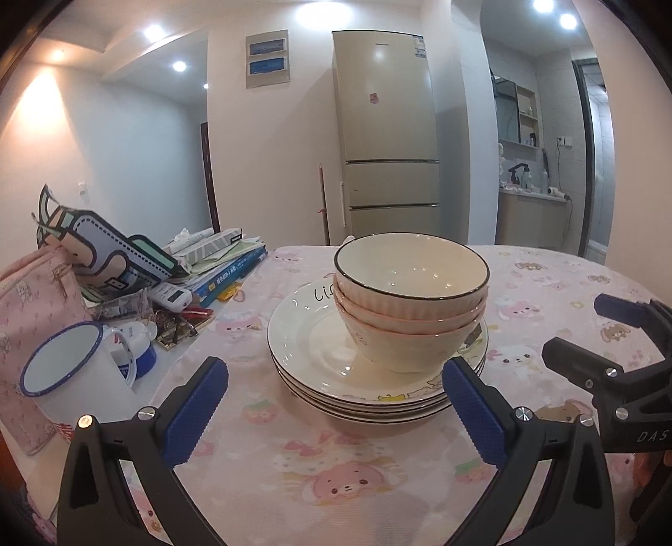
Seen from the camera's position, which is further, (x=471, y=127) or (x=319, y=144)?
(x=319, y=144)

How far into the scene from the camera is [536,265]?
446mm

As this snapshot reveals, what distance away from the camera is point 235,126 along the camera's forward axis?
147.0 cm

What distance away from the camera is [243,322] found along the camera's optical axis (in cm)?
32.6

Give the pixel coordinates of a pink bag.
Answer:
[30,294]

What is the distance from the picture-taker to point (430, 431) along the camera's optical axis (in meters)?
0.163

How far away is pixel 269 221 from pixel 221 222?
383 millimetres

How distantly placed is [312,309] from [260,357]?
3.06 inches

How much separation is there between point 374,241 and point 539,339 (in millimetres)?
239

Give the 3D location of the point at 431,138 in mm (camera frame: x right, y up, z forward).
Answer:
(515, 781, 1164)

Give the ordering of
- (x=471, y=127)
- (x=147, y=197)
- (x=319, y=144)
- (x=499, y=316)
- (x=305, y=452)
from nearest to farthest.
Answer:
(x=305, y=452)
(x=499, y=316)
(x=471, y=127)
(x=319, y=144)
(x=147, y=197)

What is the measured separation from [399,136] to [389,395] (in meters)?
1.328

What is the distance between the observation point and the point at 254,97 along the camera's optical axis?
1.396 meters

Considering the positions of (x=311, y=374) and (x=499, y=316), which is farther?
(x=499, y=316)

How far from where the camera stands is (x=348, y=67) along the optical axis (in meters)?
0.985

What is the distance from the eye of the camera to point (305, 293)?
0.948 feet

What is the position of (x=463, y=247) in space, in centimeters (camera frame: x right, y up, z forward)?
(10.9, 3.1, 20.0)

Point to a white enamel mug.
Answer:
(72,378)

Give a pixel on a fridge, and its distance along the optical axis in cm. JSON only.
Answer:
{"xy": [387, 135], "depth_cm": 115.1}

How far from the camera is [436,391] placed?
0.497 feet
